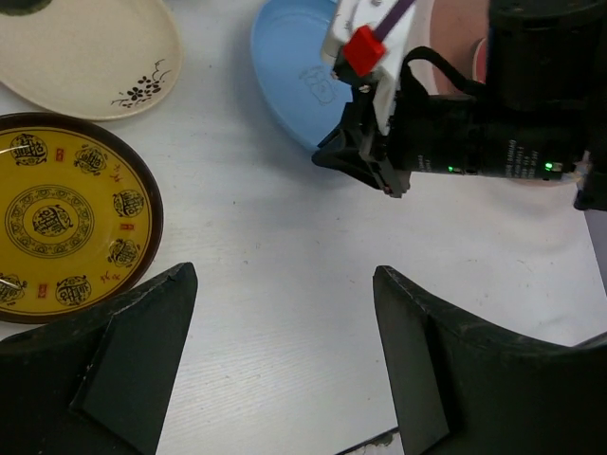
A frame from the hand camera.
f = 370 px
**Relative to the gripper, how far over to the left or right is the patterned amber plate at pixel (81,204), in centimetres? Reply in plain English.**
The side-to-side move that centers the gripper on the patterned amber plate at pixel (81,204) is 15.9 cm left.

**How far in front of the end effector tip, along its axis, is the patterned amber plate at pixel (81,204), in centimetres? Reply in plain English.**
Measured along the approach axis, the fingertips are short of the patterned amber plate at pixel (81,204) by 11.1 cm.

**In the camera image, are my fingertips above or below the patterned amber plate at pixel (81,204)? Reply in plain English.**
The fingertips appear below the patterned amber plate at pixel (81,204) in the camera image.

